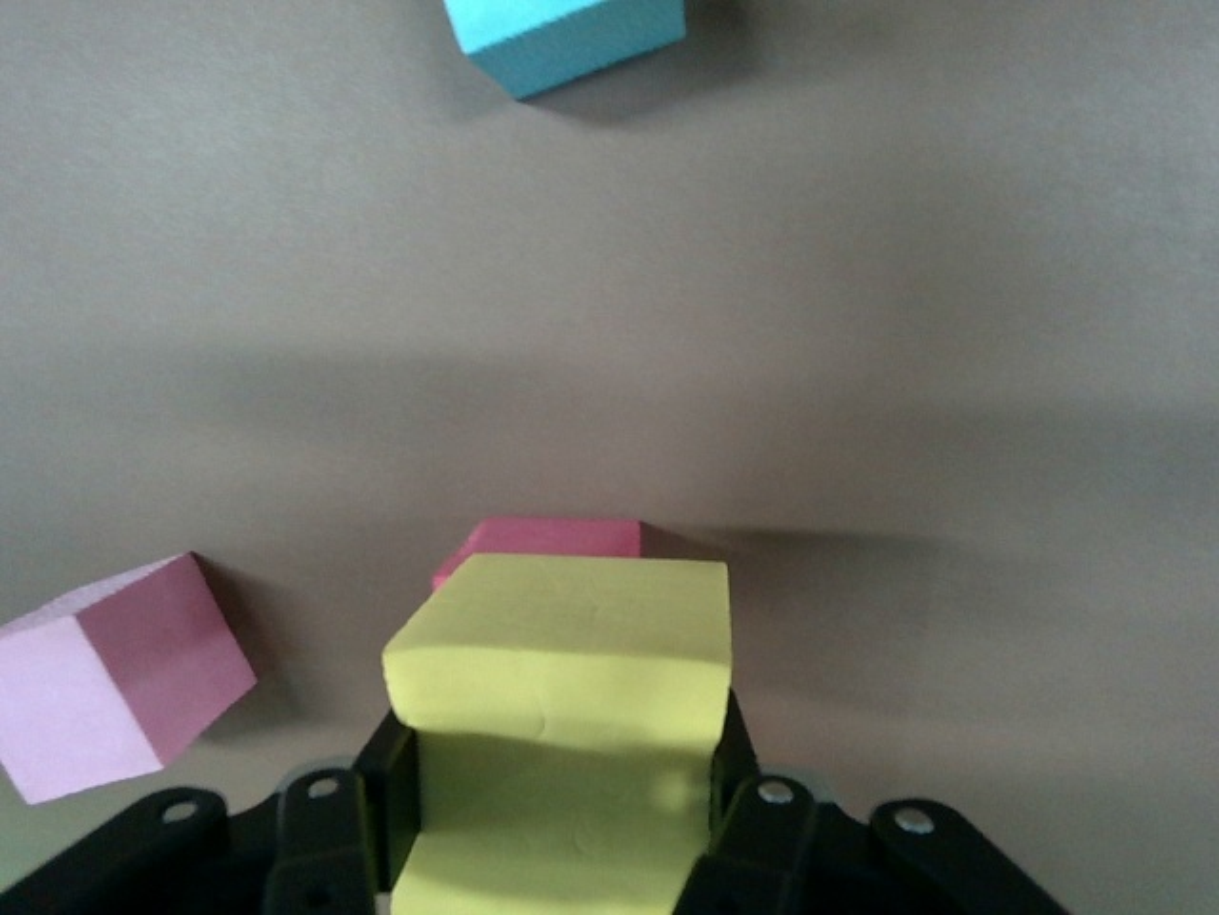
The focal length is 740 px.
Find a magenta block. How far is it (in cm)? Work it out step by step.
Pixel: (501, 534)
Edge pixels: (451, 555), (639, 526)
Size in pixels = sqrt((639 - 451)**2 + (555 - 526)**2) = 190 px
Actual size ~ 6.9 cm
Distance from the camera = focal length * actual size / size in pixels = 740 * 6.9 / 190 = 26.9 cm
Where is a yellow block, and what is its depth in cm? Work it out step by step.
Pixel: (560, 681)
Edge pixels: (419, 734), (719, 734)
Size in pixels = 719 - 419 = 300 px
Actual size ~ 5.6 cm
Distance from the camera = focal length * actual size / size in pixels = 740 * 5.6 / 300 = 13.8 cm
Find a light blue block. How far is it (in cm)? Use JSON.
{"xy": [530, 46], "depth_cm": 19.8}
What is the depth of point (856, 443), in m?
0.261
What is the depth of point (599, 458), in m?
0.273
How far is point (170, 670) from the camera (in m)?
0.273
